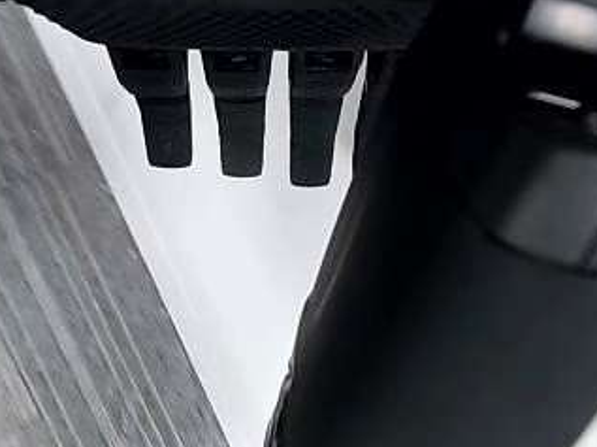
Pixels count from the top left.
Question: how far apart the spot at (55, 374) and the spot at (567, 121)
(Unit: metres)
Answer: 0.582 metres

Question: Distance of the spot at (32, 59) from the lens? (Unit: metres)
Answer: 0.567 metres

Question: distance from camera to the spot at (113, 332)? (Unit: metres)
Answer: 0.569 metres

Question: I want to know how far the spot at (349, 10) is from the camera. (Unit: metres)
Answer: 0.065 metres

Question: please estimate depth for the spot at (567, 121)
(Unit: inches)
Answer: 1.6 inches

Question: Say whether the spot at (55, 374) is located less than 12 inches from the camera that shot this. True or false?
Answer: false

